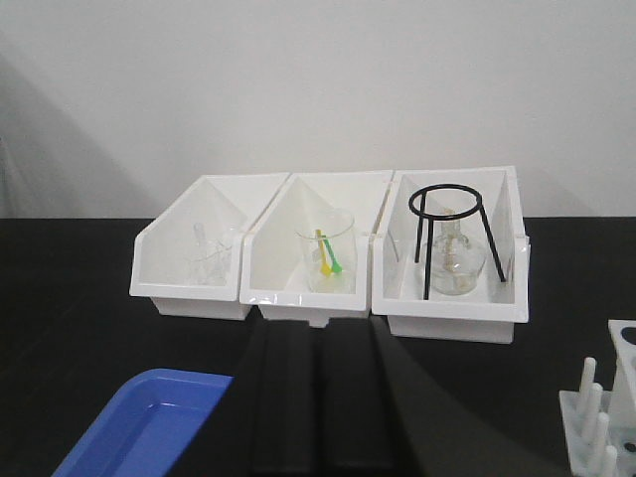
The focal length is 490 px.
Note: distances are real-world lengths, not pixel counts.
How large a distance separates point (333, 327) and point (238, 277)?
497 mm

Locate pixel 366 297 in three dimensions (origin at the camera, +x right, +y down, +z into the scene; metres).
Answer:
(0.051, 0.080, 0.539)

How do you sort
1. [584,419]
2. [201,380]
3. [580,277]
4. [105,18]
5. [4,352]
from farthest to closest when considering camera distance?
[105,18] → [4,352] → [580,277] → [201,380] → [584,419]

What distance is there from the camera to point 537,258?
2.150 feet

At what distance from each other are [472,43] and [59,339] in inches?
26.80

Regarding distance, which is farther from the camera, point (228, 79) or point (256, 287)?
point (228, 79)

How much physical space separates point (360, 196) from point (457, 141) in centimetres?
16.1

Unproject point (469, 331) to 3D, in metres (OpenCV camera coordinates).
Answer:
(0.162, 0.116, 0.537)

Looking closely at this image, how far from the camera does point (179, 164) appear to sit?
2.884 feet

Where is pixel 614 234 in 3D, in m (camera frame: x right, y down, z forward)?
(0.398, 0.013, 0.675)

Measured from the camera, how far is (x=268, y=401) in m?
0.09

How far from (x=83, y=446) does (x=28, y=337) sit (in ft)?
0.95

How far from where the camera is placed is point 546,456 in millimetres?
422

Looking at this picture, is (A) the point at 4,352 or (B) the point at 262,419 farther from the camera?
(A) the point at 4,352

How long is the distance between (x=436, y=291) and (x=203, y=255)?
0.35 m

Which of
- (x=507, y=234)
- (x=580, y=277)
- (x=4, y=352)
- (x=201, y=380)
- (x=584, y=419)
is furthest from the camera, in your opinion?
(x=4, y=352)

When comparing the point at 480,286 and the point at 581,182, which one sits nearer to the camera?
the point at 480,286

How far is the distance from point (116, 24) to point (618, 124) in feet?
2.41

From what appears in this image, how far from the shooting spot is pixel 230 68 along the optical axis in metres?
0.76

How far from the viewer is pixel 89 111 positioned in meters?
0.87

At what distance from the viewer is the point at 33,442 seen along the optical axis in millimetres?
532

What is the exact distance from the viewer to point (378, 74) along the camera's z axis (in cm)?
69.9

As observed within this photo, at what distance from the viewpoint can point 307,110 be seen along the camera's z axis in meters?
0.76
